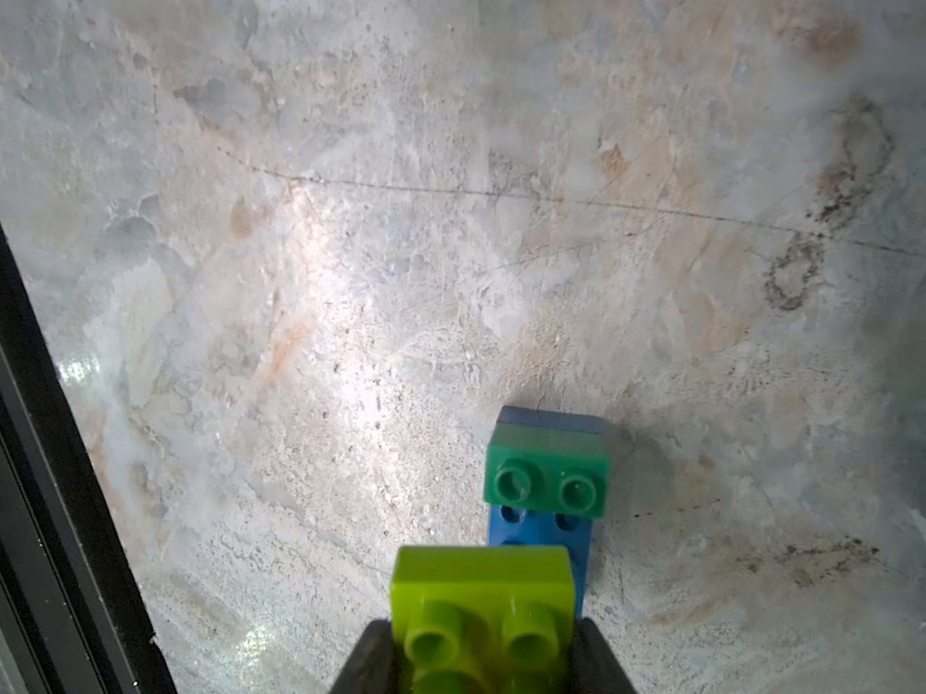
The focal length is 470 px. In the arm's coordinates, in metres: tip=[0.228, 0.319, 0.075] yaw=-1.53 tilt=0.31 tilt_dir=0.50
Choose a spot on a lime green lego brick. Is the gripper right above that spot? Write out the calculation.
Lime green lego brick: pixel (481, 603)
Where the gripper would land: (470, 646)
Gap right in the picture ≈ 0.004 m
Gap up in the picture ≈ 0.019 m
Picture right, in the arm's axes = (cos(yaw), sin(yaw)) = (cos(-1.53), sin(-1.53)) = (0.041, -0.999)
Picture up, in the arm's axes = (-sin(yaw), cos(yaw)) = (0.999, 0.041)
Move = gap right · picture right + gap up · picture up = 0.004 · (0.041, -0.999) + 0.019 · (0.999, 0.041) = (0.019, -0.003) m
Target = tip + move = (0.228, 0.319) + (0.019, -0.003) = (0.247, 0.316) m
Distance to move = √(0.019² + (-0.003)²) = 0.019 m
Lined up (within 0.02 m)? 0.019 < 0.02, so yes
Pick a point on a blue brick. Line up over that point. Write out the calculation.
Blue brick: pixel (523, 417)
Where the gripper would land: (470, 646)
Gap right in the picture ≈ 0.008 m
Gap up in the picture ≈ 0.028 m
Picture right, in the arm's axes = (cos(yaw), sin(yaw)) = (cos(-1.53), sin(-1.53)) = (0.041, -0.999)
Picture up, in the arm's axes = (-sin(yaw), cos(yaw)) = (0.999, 0.041)
Move = gap right · picture right + gap up · picture up = 0.008 · (0.041, -0.999) + 0.028 · (0.999, 0.041) = (0.028, -0.007) m
Target = tip + move = (0.228, 0.319) + (0.028, -0.007) = (0.256, 0.312) m
Distance to move = √(0.028² + (-0.007)²) = 0.029 m
Lined up before the move (within 0.02 m)? 0.029 ≥ 0.02, so no
